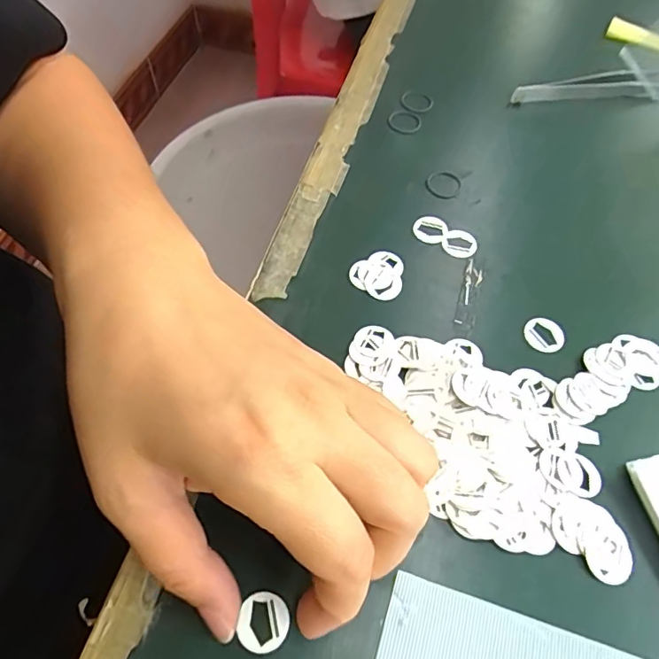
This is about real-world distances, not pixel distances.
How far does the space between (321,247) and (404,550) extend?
0.521 ft

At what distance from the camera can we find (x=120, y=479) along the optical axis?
153 mm

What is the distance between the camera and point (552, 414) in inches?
8.75

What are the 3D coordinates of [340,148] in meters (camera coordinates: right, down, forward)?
(0.007, -0.107, 0.305)

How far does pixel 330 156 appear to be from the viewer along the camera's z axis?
0.30 m

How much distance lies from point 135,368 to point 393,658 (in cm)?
13.1

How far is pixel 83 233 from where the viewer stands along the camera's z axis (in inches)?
7.07

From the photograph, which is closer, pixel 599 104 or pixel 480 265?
pixel 480 265

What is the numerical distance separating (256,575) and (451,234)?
188mm

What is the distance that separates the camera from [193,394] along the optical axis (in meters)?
0.14

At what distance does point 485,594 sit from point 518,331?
0.12 m

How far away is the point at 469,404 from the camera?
216mm

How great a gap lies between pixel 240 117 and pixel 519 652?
0.76 metres

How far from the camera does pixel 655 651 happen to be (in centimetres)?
17.9

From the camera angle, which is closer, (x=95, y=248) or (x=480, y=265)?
(x=95, y=248)

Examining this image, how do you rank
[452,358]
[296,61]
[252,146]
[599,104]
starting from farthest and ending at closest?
[296,61] > [252,146] > [599,104] > [452,358]

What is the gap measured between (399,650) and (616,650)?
0.249 feet

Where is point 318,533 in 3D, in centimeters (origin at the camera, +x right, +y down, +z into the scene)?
(-0.3, 5.6, 14.0)

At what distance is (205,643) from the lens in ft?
0.57

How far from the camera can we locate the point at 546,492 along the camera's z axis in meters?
0.20

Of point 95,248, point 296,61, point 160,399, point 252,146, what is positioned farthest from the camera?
point 296,61

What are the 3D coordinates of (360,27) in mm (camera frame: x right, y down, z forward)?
(51, -492, 836)

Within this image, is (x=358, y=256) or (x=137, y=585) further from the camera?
(x=358, y=256)
